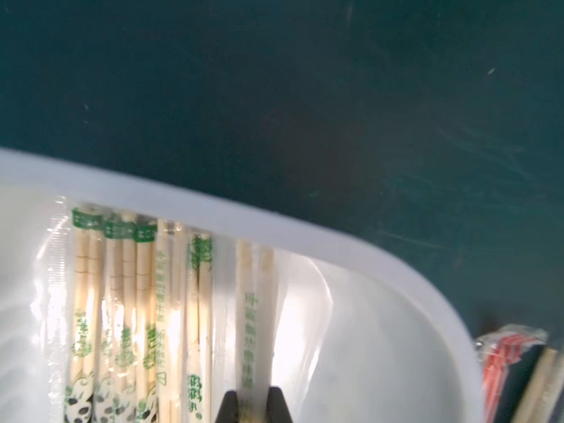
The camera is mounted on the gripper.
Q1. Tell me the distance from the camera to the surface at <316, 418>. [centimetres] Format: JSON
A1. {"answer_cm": 14}

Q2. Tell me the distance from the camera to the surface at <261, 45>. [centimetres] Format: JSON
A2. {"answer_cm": 10}

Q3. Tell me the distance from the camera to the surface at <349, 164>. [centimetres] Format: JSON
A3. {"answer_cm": 12}

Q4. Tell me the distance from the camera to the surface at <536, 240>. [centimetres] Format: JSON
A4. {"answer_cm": 13}

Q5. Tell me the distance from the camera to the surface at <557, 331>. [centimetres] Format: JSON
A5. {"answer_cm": 14}

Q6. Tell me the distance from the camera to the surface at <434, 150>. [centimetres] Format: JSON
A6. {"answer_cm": 12}

